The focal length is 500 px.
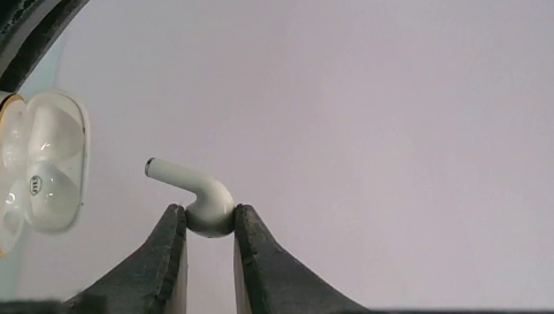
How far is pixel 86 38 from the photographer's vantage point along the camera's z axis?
31.21 inches

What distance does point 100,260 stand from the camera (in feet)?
2.43

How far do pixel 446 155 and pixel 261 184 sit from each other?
0.948 ft

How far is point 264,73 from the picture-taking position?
0.80 metres

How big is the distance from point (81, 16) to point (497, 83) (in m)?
0.68

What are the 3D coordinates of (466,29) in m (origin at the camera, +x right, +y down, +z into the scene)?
(0.299, -0.205, 0.832)

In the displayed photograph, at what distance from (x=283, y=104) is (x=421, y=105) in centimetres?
21.5

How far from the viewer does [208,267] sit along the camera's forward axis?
753mm

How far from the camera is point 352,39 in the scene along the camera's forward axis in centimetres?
82.0

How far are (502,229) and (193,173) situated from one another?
75.3 cm

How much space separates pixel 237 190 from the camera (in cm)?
77.2

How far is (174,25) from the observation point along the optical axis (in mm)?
808

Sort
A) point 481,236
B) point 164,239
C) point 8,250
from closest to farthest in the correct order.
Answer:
point 164,239 < point 8,250 < point 481,236

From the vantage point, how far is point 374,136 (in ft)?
2.62

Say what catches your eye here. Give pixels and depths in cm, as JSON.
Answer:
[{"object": "white earbud", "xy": [201, 197], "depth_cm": 14.2}]

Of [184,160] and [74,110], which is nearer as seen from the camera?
[74,110]

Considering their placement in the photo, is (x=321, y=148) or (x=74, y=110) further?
(x=321, y=148)

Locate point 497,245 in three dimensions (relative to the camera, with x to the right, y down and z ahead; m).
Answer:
(0.327, 0.133, 0.793)
